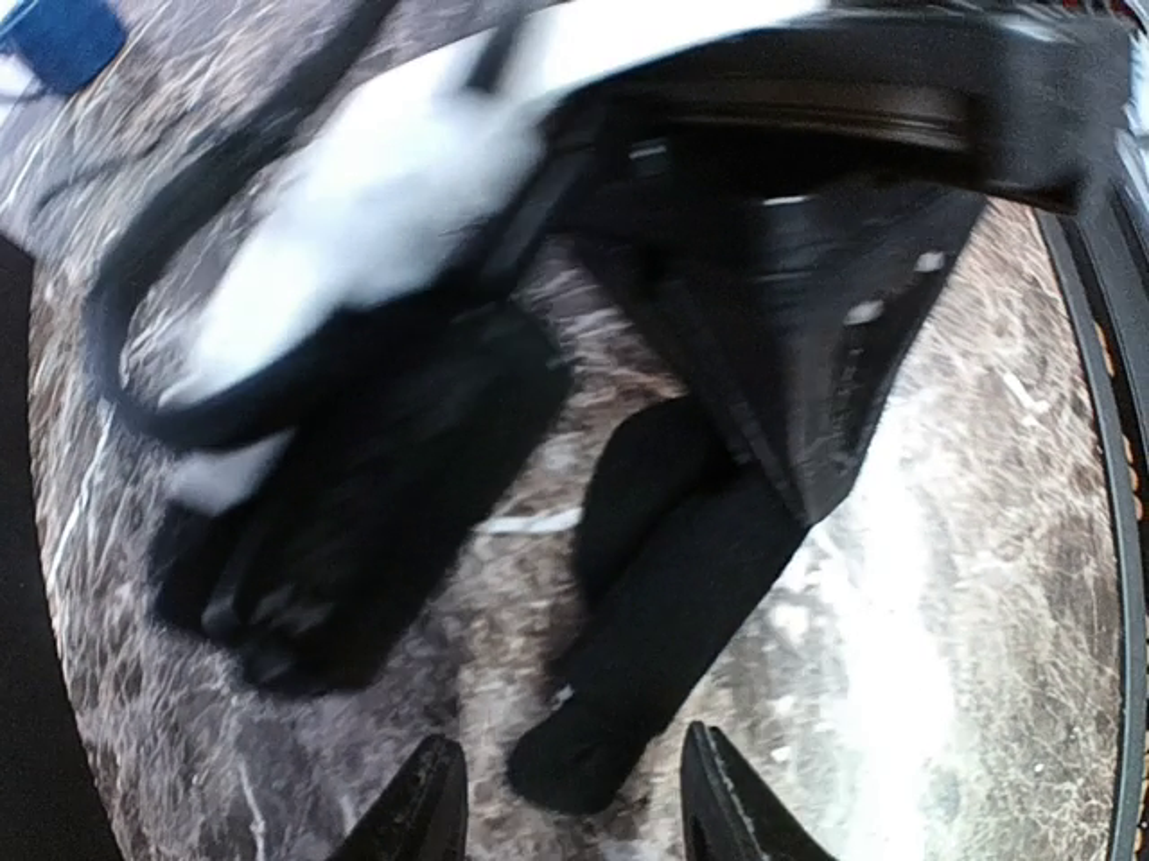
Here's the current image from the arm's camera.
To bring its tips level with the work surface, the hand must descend 1.7 inches.
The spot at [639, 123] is 3.7 inches above the work surface.
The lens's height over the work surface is 5.8 inches.
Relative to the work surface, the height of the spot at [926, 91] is 4.3 inches.
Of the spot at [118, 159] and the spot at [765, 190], the spot at [118, 159] is lower.
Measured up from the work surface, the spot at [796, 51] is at 4.2 inches.
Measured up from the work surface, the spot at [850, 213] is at 3.5 inches.
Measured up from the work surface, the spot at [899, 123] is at 4.1 inches.
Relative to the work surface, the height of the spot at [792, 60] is 4.2 inches.
